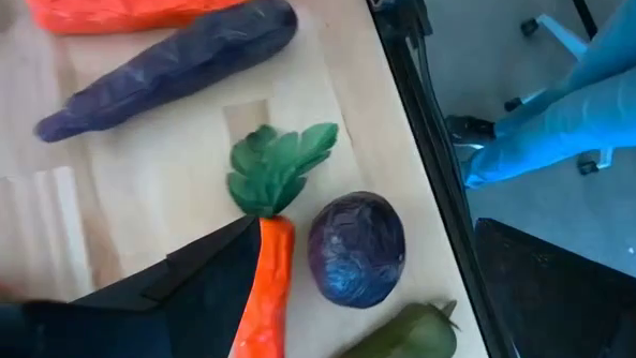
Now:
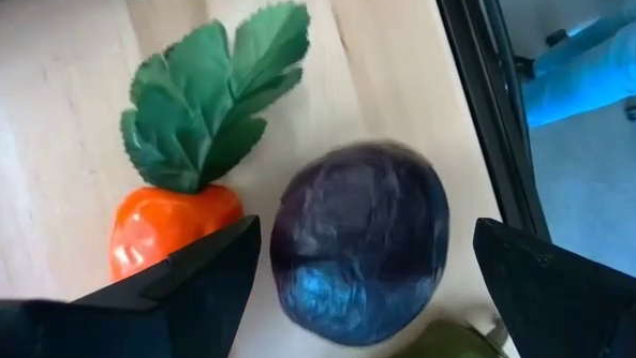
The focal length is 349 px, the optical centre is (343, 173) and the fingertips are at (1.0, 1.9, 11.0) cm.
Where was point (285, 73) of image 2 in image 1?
[322, 153]
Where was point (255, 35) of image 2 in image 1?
[313, 139]
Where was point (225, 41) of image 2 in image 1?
[296, 141]
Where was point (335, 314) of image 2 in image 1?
[348, 289]
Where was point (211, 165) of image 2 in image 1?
[279, 203]
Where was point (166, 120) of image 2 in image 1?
[265, 179]
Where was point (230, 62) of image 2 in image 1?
[297, 151]
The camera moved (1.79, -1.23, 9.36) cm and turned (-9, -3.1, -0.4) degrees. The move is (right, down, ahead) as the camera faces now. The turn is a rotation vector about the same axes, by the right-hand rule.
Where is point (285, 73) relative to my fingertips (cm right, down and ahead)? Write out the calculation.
Match in image 1: (322, 153)
Lens distortion: small
With the camera's turn undone = (322, 153) rotated by (9, 3.1, 0.4) degrees = (341, 97)
Shift in x = 341 - 285 = 56 px
Pixels from centre = 341 - 343 = -2 px
Depth = (focal length × move right - pixels from centre × move ahead) / shift = (349 × 1.79 - (-2) × 9.36) / 56 = (624.71 - (-18.72)) / 56 = 643.43 / 56 = 11.5 cm
Right of the camera = (x - centre x) × depth / focal length = (285 - 343) × 11.5 / 349 = -1.9 cm
Down from the camera = (y - centre y) × depth / focal length = (73 - 173) × 11.5 / 349 = -3.3 cm
From the fingertips = (right, down, depth) - fingertips = (-1.9, -3.3, 11.5) - (1.0, 1.9, 11.0) = (-2.9, -5.2, 0.5) cm
Would the fingertips close on that exact spot? no
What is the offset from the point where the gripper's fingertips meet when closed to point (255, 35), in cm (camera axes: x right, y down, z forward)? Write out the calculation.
Match in image 1: (313, 139)
Lens distortion: small
With the camera's turn undone = (313, 139) rotated by (9, 3.1, 0.4) degrees = (332, 82)
Shift in x = 332 - 255 = 77 px
Pixels from centre = 332 - 343 = -11 px
Depth = (focal length × move right - pixels from centre × move ahead) / shift = (349 × 1.79 - (-11) × 9.36) / 77 = (624.71 - (-102.96)) / 77 = 727.67 / 77 = 9.5 cm
Right of the camera = (x - centre x) × depth / focal length = (255 - 343) × 9.5 / 349 = -2.4 cm
Down from the camera = (y - centre y) × depth / focal length = (35 - 173) × 9.5 / 349 = -3.8 cm
From the fingertips = (right, down, depth) - fingertips = (-2.4, -3.8, 9.5) - (1.0, 1.9, 11.0) = (-3.4, -5.7, -1.5) cm
Would the fingertips close on that exact spot? no
